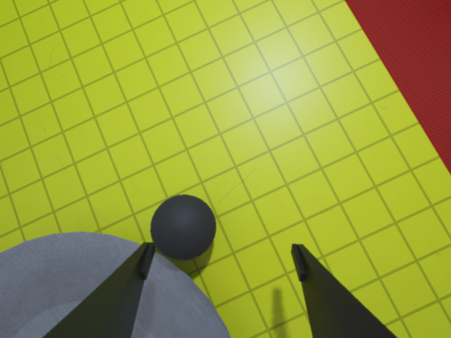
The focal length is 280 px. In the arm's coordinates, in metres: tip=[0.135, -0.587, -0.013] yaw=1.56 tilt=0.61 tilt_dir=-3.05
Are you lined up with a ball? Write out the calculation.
Ball: at (183, 227)
Spot straight below the gripper: (228, 237)
Offset right in the picture ≈ -0.023 m
Offset up in the picture ≈ 0.009 m
Picture right, in the arm's axes = (cos(yaw), sin(yaw)) = (cos(1.56), sin(1.56)) = (0.011, 1.000)
Picture up, in the arm's axes = (-sin(yaw), cos(yaw)) = (-1.000, 0.011)
Move = offset right × picture right + offset up × picture up = -0.023 × (0.011, 1.000) + 0.009 × (-1.000, 0.011) = (-0.009, -0.023) m
Goal = tip + move = (0.135, -0.587) + (-0.009, -0.023) = (0.126, -0.610) m
Distance to move = √((-0.009)² + (-0.023)²) = 0.025 m
Lined up (within 0.02 m)? 0.025 ≥ 0.02, so no
